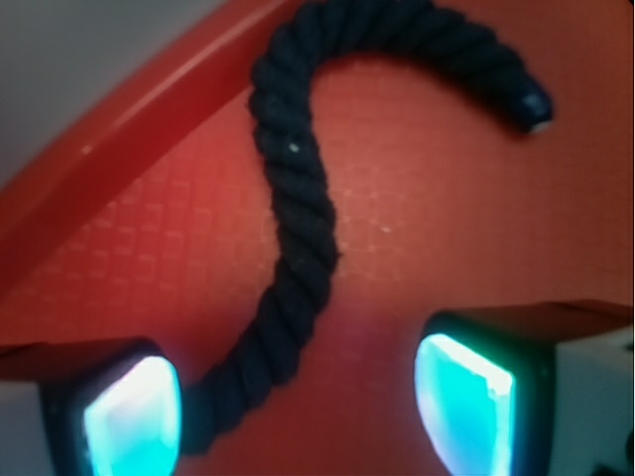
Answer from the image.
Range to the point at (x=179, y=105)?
approximately 9.7 centimetres

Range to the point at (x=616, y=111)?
approximately 10.0 centimetres

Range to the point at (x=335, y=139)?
approximately 10.1 centimetres

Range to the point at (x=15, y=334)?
approximately 9.9 centimetres

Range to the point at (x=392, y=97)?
approximately 10.2 centimetres

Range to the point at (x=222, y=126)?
approximately 10.3 centimetres

